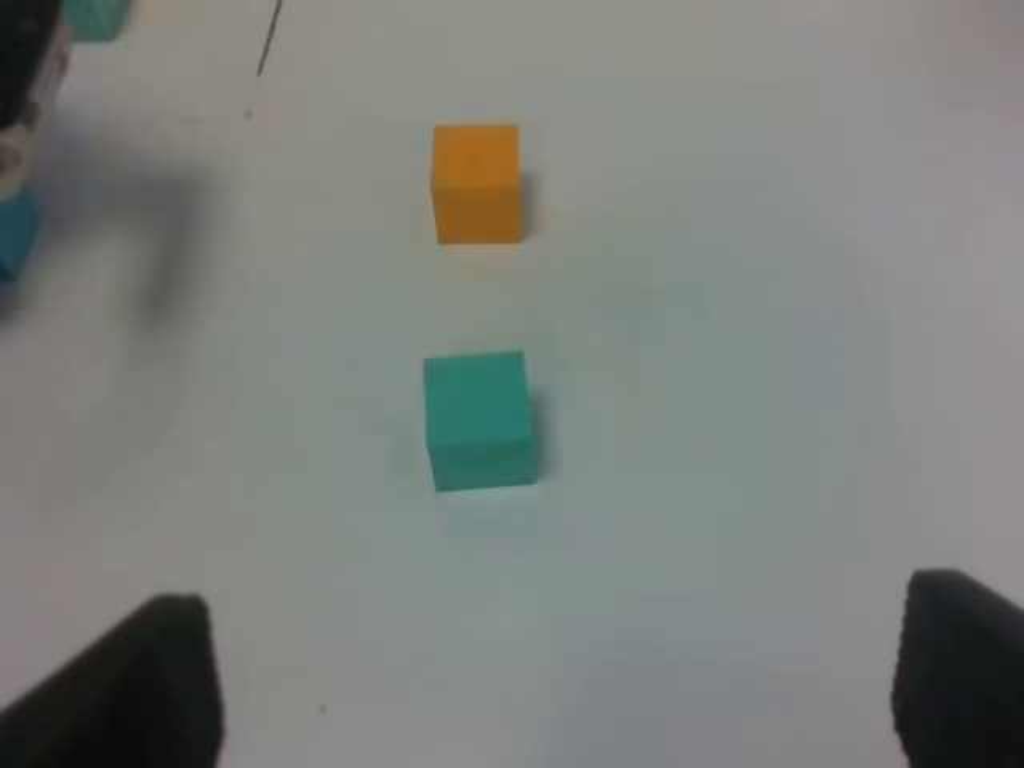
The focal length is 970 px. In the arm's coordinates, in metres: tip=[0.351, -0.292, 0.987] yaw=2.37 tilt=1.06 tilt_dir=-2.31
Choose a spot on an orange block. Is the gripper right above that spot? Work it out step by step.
Orange block: pixel (474, 180)
Going straight down, the gripper lands: below the image
Error right in the image ~ -0.021 m
Error up in the image ~ 0.294 m
Image right, in the arm's axes = (cos(yaw), sin(yaw)) = (cos(2.37), sin(2.37)) = (-0.717, 0.697)
Image up, in the arm's axes = (-sin(yaw), cos(yaw)) = (-0.697, -0.717)
Move = error right * image right + error up * image up = -0.021 * (-0.717, 0.697) + 0.294 * (-0.697, -0.717) = (-0.190, -0.225) m
Goal = tip + move = (0.351, -0.292) + (-0.190, -0.225) = (0.161, -0.517) m
Length of the move = sqrt((-0.190)**2 + (-0.225)**2) = 0.294 m
Lined up (within 0.02 m)? 0.294 >= 0.02, so no
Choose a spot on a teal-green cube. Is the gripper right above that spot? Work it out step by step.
Teal-green cube: pixel (482, 440)
Going straight down, the gripper lands: below the image
Error right in the image ~ -0.018 m
Error up in the image ~ 0.159 m
Image right, in the arm's axes = (cos(yaw), sin(yaw)) = (cos(2.37), sin(2.37)) = (-0.717, 0.697)
Image up, in the arm's axes = (-sin(yaw), cos(yaw)) = (-0.697, -0.717)
Move = error right * image right + error up * image up = -0.018 * (-0.717, 0.697) + 0.159 * (-0.697, -0.717) = (-0.098, -0.127) m
Goal = tip + move = (0.351, -0.292) + (-0.098, -0.127) = (0.253, -0.419) m
Length of the move = sqrt((-0.098)**2 + (-0.127)**2) = 0.160 m
Lined up (within 0.02 m)? 0.160 >= 0.02, so no
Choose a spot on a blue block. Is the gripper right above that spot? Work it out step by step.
Blue block: pixel (20, 215)
Going straight down, the gripper lands: below the image
Error right in the image ~ -0.239 m
Error up in the image ~ 0.306 m
Image right, in the arm's axes = (cos(yaw), sin(yaw)) = (cos(2.37), sin(2.37)) = (-0.717, 0.697)
Image up, in the arm's axes = (-sin(yaw), cos(yaw)) = (-0.697, -0.717)
Move = error right * image right + error up * image up = -0.239 * (-0.717, 0.697) + 0.306 * (-0.697, -0.717) = (-0.042, -0.386) m
Goal = tip + move = (0.351, -0.292) + (-0.042, -0.386) = (0.309, -0.678) m
Length of the move = sqrt((-0.042)**2 + (-0.386)**2) = 0.388 m
Lined up (within 0.02 m)? 0.388 >= 0.02, so no
